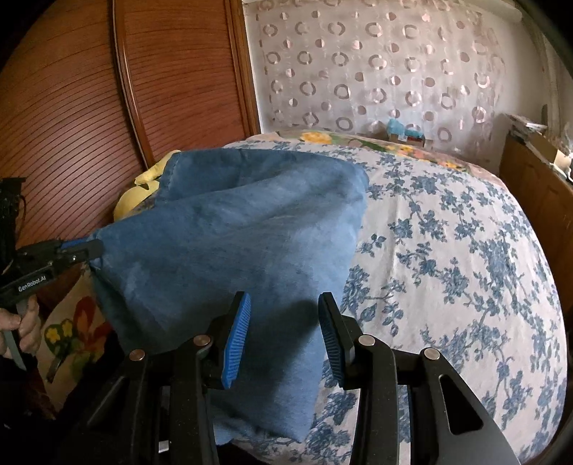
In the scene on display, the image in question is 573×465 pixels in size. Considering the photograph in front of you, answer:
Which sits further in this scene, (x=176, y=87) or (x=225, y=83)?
(x=225, y=83)

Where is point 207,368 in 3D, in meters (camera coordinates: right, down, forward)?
(-0.028, 0.048, 0.067)

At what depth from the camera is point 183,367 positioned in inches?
2.43

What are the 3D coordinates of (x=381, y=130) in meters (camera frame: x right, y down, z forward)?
(0.883, -0.955, 1.846)

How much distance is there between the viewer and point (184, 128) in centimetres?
90.7

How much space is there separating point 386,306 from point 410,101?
209.1cm

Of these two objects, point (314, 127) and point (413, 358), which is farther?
point (314, 127)

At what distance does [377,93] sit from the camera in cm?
164.1

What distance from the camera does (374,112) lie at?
1.766 metres

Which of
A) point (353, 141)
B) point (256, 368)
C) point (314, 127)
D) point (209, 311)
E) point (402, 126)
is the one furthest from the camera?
point (314, 127)

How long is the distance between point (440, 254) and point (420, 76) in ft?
6.608

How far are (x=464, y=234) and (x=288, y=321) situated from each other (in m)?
0.255

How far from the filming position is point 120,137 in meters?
0.620

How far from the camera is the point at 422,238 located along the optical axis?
22.8cm

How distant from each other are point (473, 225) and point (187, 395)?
0.346 metres

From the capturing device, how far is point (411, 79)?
140.4 cm

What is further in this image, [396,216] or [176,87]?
[176,87]

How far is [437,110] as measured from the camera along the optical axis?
145.7cm

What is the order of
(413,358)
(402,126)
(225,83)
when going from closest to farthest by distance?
(413,358)
(225,83)
(402,126)

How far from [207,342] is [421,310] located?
0.578ft

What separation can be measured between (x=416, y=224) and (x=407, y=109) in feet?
6.466

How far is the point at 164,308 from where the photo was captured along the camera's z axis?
13.0cm

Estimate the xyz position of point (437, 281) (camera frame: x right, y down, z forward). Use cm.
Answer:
(14.9, 4.6, 18.5)
